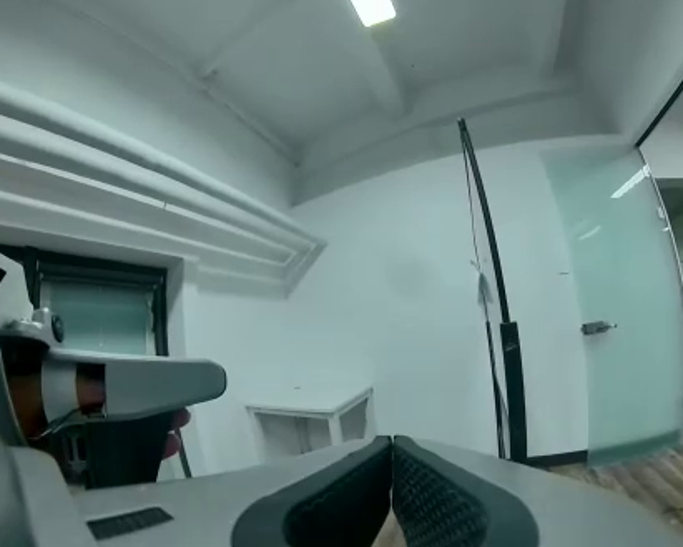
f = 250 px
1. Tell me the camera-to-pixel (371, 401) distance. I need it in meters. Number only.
1.84
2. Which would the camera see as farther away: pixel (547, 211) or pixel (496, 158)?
pixel (496, 158)
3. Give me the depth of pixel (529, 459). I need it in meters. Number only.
1.17
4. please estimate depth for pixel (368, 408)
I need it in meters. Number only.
1.83
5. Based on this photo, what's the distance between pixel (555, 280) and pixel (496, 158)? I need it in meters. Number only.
1.06
